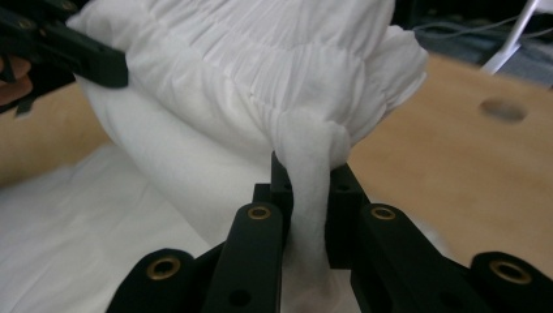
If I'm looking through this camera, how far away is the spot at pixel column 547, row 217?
roughly 24.9 centimetres
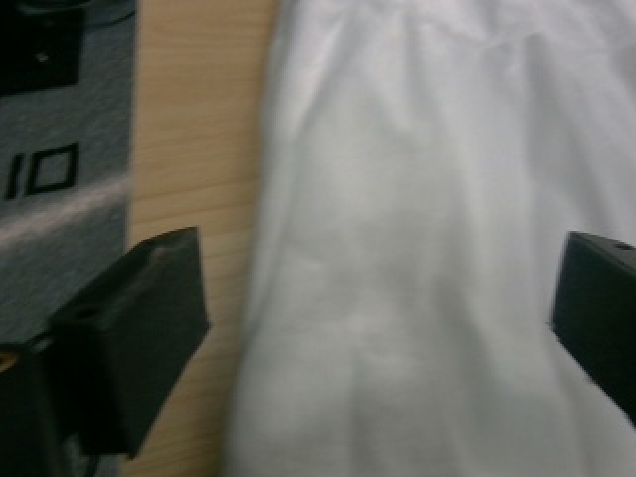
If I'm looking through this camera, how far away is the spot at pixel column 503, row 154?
roughly 16.7 centimetres
